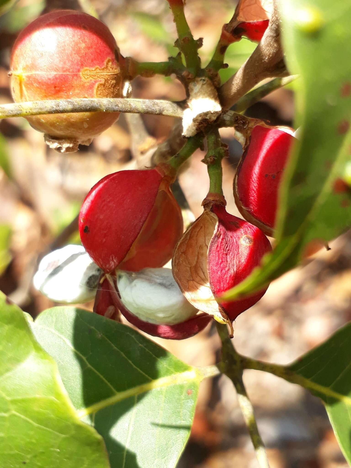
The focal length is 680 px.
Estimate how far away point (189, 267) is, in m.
0.112
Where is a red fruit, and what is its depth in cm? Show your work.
Position in the image: (67, 73)
Edge pixels: (57, 11), (75, 150)
Apparent span = √((75 − 57)² + (150 − 11)²) = 140 px
Actual span ≈ 2.3 cm
Depth = focal length × actual span ÷ apparent span = 680 × 2.3 ÷ 140 = 11.2 cm
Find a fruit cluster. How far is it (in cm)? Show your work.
Position in the image: (144, 197)
Edge pixels: (41, 17), (230, 326)
Apparent span = √((230 − 41)² + (326 − 17)²) = 362 px
Actual span ≈ 5.9 cm
Depth = focal length × actual span ÷ apparent span = 680 × 5.9 ÷ 362 = 11.1 cm
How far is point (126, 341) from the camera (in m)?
0.130
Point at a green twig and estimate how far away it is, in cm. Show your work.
Position in the image: (261, 92)
Edge pixels: (231, 109), (297, 75)
Apparent span = √((297 − 231)² + (109 − 75)²) = 74 px
Actual span ≈ 1.4 cm
Depth = focal length × actual span ÷ apparent span = 680 × 1.4 ÷ 74 = 12.9 cm
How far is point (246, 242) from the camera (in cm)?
10.4
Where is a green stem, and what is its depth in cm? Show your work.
Position in the image: (215, 161)
Edge pixels: (214, 129), (216, 192)
Apparent span = √((216 − 214)² + (192 − 129)²) = 63 px
Actual span ≈ 1.1 cm
Depth = focal length × actual span ÷ apparent span = 680 × 1.1 ÷ 63 = 11.9 cm
